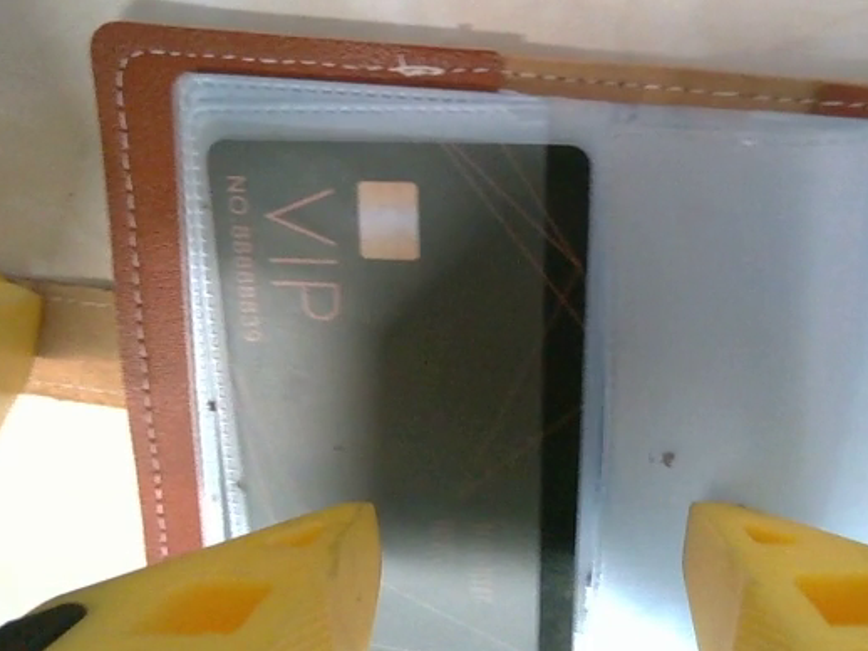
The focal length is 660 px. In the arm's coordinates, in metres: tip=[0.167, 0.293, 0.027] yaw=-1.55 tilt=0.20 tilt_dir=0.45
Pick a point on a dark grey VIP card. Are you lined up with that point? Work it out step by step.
Dark grey VIP card: pixel (411, 378)
Spot straight below the gripper: (537, 493)
Gap right in the image ≈ -0.020 m
Gap up in the image ≈ 0.019 m
Image right, in the arm's axes = (cos(yaw), sin(yaw)) = (cos(-1.55), sin(-1.55)) = (0.021, -1.000)
Image up, in the arm's axes = (-sin(yaw), cos(yaw)) = (1.000, 0.021)
Move = gap right × image right + gap up × image up = -0.020 × (0.021, -1.000) + 0.019 × (1.000, 0.021) = (0.019, 0.020) m
Goal = tip + move = (0.167, 0.293) + (0.019, 0.020) = (0.186, 0.313) m
Distance to move = √(0.019² + 0.020²) = 0.028 m
Lined up (within 0.02 m)? 0.028 ≥ 0.02, so no
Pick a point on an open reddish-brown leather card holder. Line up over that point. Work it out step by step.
Open reddish-brown leather card holder: pixel (134, 294)
Spot straight below the gripper: (537, 493)
Gap right in the image ≈ -0.064 m
Gap up in the image ≈ 0.030 m
Image right, in the arm's axes = (cos(yaw), sin(yaw)) = (cos(-1.55), sin(-1.55)) = (0.021, -1.000)
Image up, in the arm's axes = (-sin(yaw), cos(yaw)) = (1.000, 0.021)
Move = gap right × image right + gap up × image up = -0.064 × (0.021, -1.000) + 0.030 × (1.000, 0.021) = (0.029, 0.065) m
Goal = tip + move = (0.167, 0.293) + (0.029, 0.065) = (0.196, 0.358) m
Distance to move = √(0.029² + 0.065²) = 0.071 m
Already lined up (within 0.02 m)? 0.071 ≥ 0.02, so no
